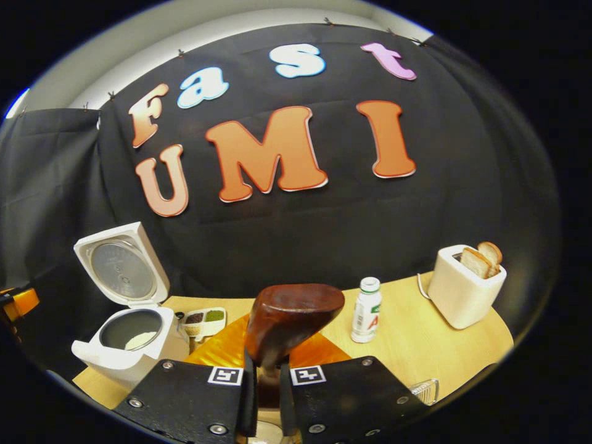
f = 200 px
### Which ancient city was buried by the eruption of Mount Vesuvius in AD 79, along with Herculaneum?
Pompeii

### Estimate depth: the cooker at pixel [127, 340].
about 29 cm

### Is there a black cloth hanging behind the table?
Yes, a black cloth hangs behind the table.

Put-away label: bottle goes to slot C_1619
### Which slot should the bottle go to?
The bottle should go to slot C_1619.

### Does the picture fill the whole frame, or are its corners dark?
The corners are dark, because the fisheye view is rounded.

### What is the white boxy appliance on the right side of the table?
It is a toaster with slices of bread sticking out of the top.

